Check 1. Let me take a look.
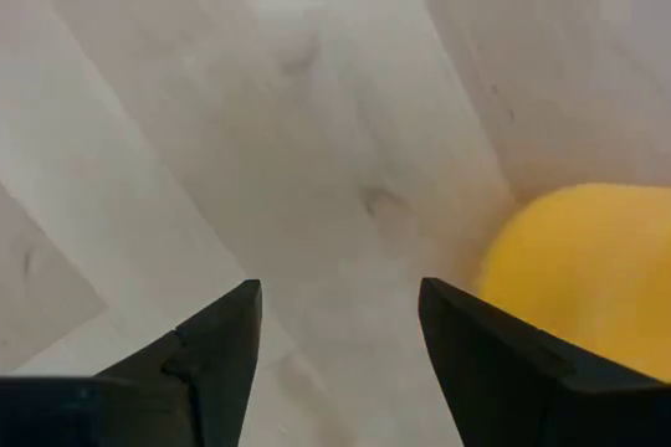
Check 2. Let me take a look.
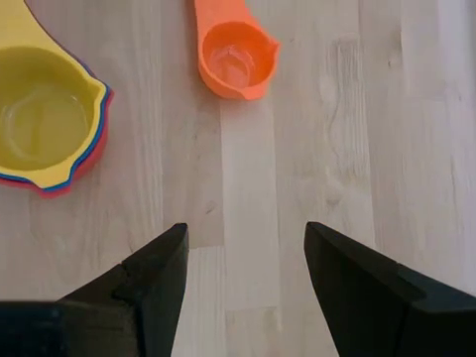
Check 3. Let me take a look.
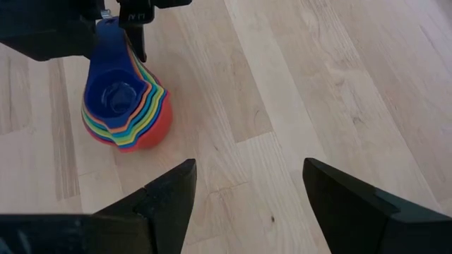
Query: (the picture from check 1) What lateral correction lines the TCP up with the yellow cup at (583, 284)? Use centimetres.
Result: Laterally, the yellow cup at (583, 284) lies away from the gripper tips by 6.9 centimeters to the right.
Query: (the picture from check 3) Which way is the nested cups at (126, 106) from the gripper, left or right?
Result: The lateral correction needed for the nested cups at (126, 106) is to the left.
